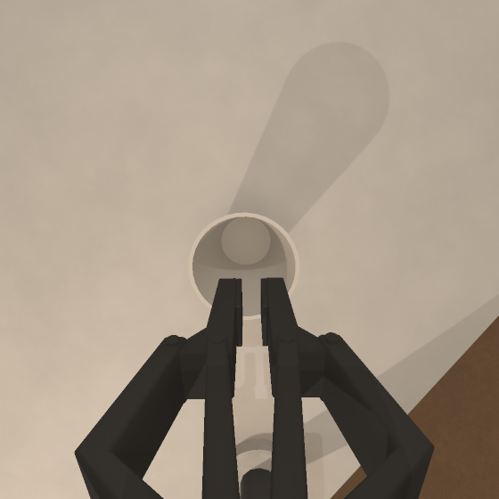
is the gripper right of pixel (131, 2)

yes

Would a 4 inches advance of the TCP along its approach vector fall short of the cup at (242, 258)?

yes

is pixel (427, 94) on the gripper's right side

yes

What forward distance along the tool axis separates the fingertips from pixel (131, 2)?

Roughly 248 millimetres ahead of the tips.

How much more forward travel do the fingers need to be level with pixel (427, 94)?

Estimated 229 millimetres.

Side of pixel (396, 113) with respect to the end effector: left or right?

Going by the photo, right.

